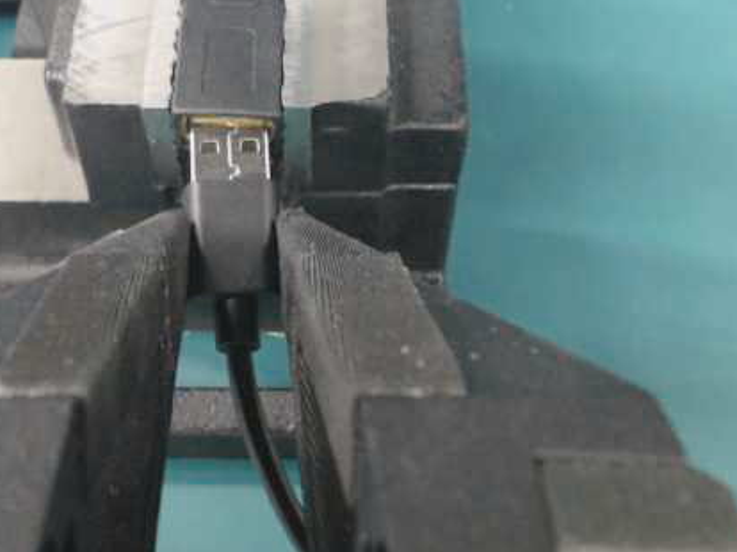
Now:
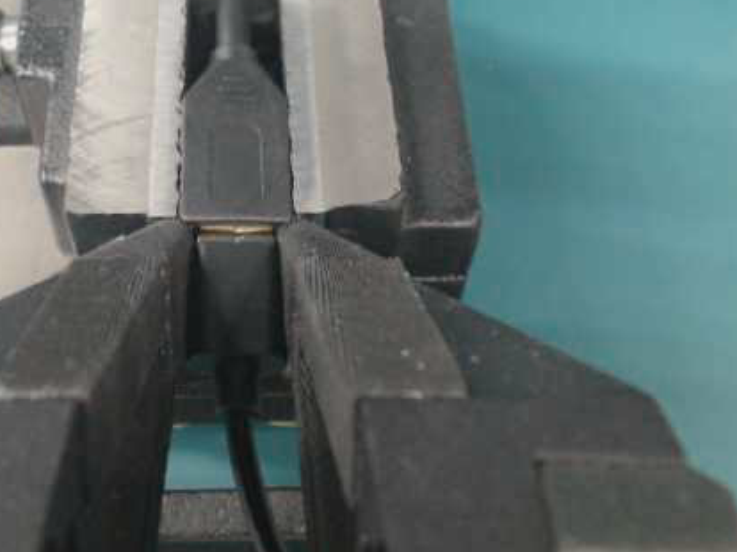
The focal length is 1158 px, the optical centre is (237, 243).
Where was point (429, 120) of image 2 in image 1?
[424, 31]
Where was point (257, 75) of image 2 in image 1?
out of view
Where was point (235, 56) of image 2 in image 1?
out of view
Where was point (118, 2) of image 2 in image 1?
out of view
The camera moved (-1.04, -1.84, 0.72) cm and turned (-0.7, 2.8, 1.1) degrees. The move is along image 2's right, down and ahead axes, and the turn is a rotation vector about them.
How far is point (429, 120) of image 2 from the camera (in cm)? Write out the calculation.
In image 1: (424, 31)
Lens distortion: small
With the camera's turn undone = (424, 31) rotated by (0.7, -2.8, -1.1) degrees = (363, 15)
Parallax in y = 15 − 120 = -105 px
Pixels from centre = 15 − 243 = -228 px
Depth = (focal length × move down − pixels from centre × move ahead) ÷ parallax = (1158 × (-1.84) − (-228) × 0.72) ÷ (-105) = (-2130.72 − (-164.16)) ÷ (-105) = -1966.56 ÷ (-105) = 18.7 cm
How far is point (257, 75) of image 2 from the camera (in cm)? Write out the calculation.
In image 1: out of view, so can't triangulate
Depth by eye ≈ 18.5 cm
